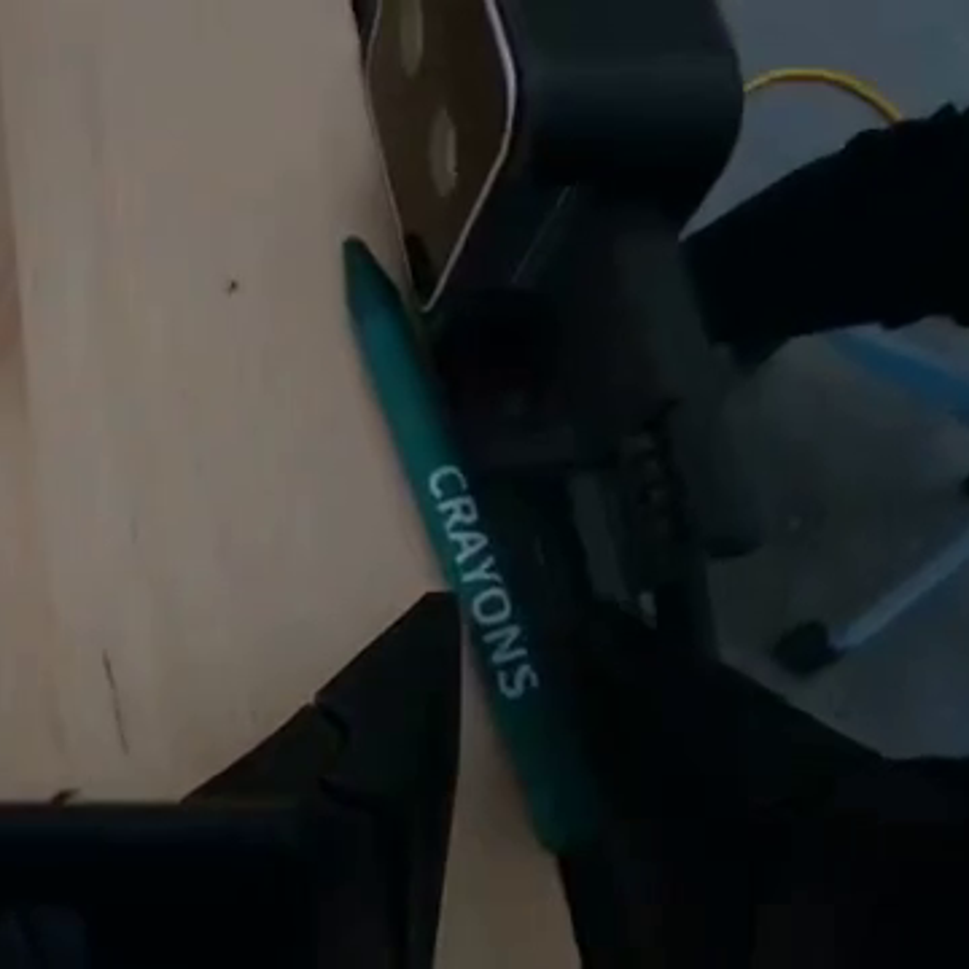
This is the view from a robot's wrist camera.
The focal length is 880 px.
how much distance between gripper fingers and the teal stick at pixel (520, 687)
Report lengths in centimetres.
The distance from the fingertips to the teal stick at pixel (520, 687) is 0.6 centimetres.
